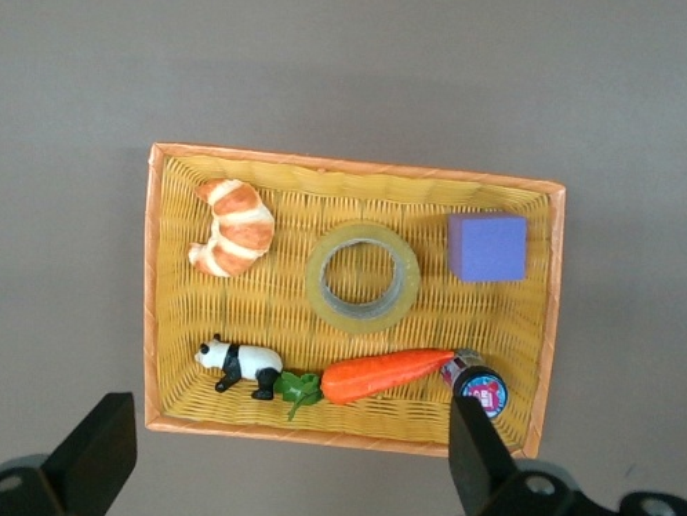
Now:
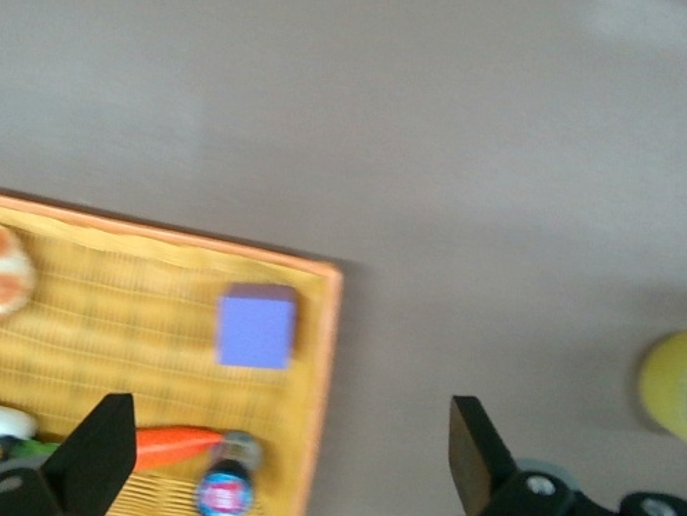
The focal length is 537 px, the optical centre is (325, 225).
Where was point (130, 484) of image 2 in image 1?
[369, 406]
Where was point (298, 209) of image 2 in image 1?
[500, 140]
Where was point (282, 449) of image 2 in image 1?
[509, 357]
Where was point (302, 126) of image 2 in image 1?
[498, 64]
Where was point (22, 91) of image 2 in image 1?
[244, 62]
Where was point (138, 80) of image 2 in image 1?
[346, 39]
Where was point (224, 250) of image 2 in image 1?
[458, 178]
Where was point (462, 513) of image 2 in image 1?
[670, 407]
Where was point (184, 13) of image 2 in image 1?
out of view
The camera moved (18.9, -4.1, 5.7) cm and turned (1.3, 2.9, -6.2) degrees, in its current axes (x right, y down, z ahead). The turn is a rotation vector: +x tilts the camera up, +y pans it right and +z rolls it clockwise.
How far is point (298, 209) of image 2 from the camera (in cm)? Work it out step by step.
Match in image 1: (500, 140)
Lens distortion: small
Corrected for the turn = (500, 140) rotated by (-1.3, -2.9, 6.2) degrees = (477, 171)
Parallax in x = 477 − 298 = 179 px
Pixels from centre = 477 − 325 = 152 px
Depth = (focal length × move right − pixels from centre × move ahead) ÷ parallax = (537 × 18.9 − 152 × 5.7) ÷ 179 = (10149.3 − 866.4) ÷ 179 = 9282.9 ÷ 179 = 51.9 cm
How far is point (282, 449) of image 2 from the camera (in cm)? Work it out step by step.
Match in image 1: (509, 357)
Lens distortion: small
Corrected for the turn = (509, 357) rotated by (-1.3, -2.9, 6.2) degrees = (464, 385)
Parallax in x = 464 − 282 = 182 px
Pixels from centre = 464 − 325 = 139 px
Depth = (focal length × move right − pixels from centre × move ahead) ÷ parallax = (537 × 18.9 − 139 × 5.7) ÷ 182 = (10149.3 − 792.3) ÷ 182 = 9357 ÷ 182 = 51.4 cm
